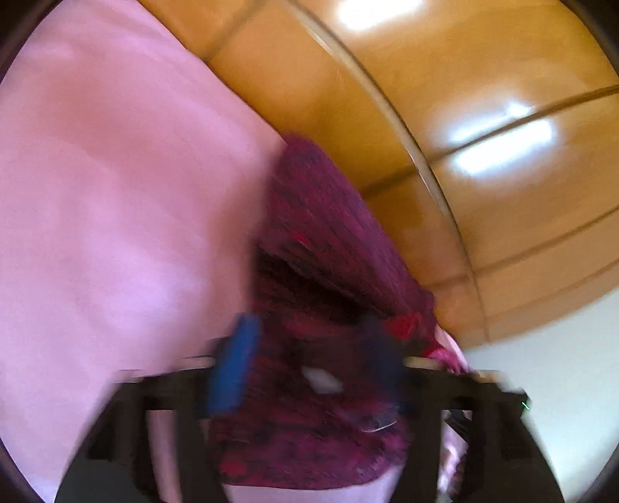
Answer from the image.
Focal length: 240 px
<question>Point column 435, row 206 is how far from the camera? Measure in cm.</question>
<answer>44.6 cm.</answer>
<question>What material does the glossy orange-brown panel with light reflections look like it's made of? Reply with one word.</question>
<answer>Wood</answer>
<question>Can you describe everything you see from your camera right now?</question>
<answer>A dark red or maroon patterned piece of fabric lies bunched up on a smooth pink cloth surface. Behind it is a glossy orange-brown wooden panel with bright reflections, and a pale wall or floor shows at the lower right. My dark gripper fingers are at the bottom of the view, blurred and near the fabric.</answer>
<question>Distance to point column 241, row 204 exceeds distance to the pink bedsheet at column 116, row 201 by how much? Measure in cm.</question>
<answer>8.8 cm.</answer>
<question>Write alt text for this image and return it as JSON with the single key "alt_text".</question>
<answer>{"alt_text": "Wrist camera view of a robot gripper over a crumpled maroon garment on a pink sheet, beside a shiny wooden panel."}</answer>
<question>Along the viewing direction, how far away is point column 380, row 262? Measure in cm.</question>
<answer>25.7 cm.</answer>
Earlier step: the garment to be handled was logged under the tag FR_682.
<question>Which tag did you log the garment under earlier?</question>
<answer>I logged the garment under the tag FR_682.</answer>
